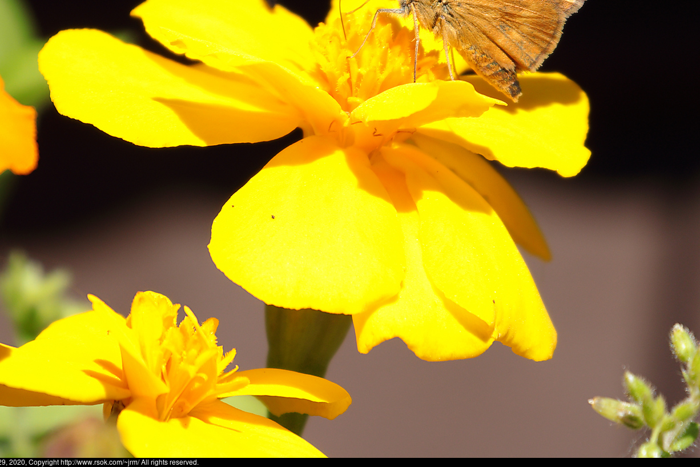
(1) the depth at the yellow flower near (349, 166)? [inches]
Solution: 3.9 inches
(2) the spot at pixel (517, 327) further from lens than the orange-brown butterfly near (493, 2)
Answer yes or no.
Solution: no
(3) How far apart, point to point, are the orange-brown butterfly near (493, 2) and the yellow flower near (349, 166)? [inches]
Solution: 1.1 inches
